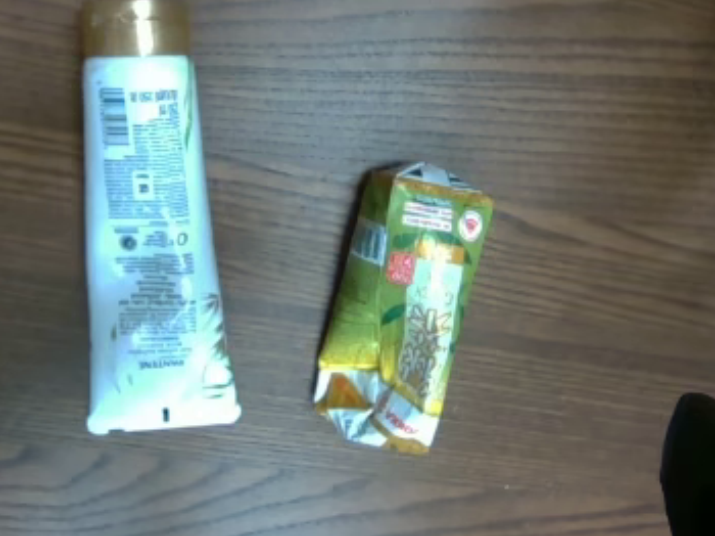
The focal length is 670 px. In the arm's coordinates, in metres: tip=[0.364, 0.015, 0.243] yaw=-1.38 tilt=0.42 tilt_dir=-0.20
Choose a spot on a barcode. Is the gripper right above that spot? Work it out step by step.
Barcode: at (370, 234)
Where the gripper would land: (221, 226)
Offset right in the picture ≈ 0.071 m
Offset up in the picture ≈ -0.001 m
Picture right, in the arm's axes = (cos(yaw), sin(yaw)) = (cos(-1.38), sin(-1.38)) = (0.190, -0.982)
Picture up, in the arm's axes = (-sin(yaw), cos(yaw)) = (0.982, 0.190)
Move = offset right × picture right + offset up × picture up = 0.071 × (0.190, -0.982) + (-0.001) × (0.982, 0.190) = (0.013, -0.070) m
Goal = tip + move = (0.364, 0.015) + (0.013, -0.070) = (0.377, -0.055) m
Length of the move = √(0.013² + (-0.070)²) = 0.071 m
Lined up (within 0.02 m)? 0.071 ≥ 0.02, so no
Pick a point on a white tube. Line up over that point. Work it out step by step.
White tube: at (162, 369)
Where the gripper would land: (221, 226)
Offset right in the picture ≈ -0.030 m
Offset up in the picture ≈ -0.066 m
Picture right, in the arm's axes = (cos(yaw), sin(yaw)) = (cos(-1.38), sin(-1.38)) = (0.190, -0.982)
Picture up, in the arm's axes = (-sin(yaw), cos(yaw)) = (0.982, 0.190)
Move = offset right × picture right + offset up × picture up = -0.030 × (0.190, -0.982) + (-0.066) × (0.982, 0.190) = (-0.071, 0.017) m
Goal = tip + move = (0.364, 0.015) + (-0.071, 0.017) = (0.293, 0.032) m
Length of the move = √((-0.071)² + 0.017²) = 0.073 m
Lined up already (within 0.02 m)? 0.073 ≥ 0.02, so no
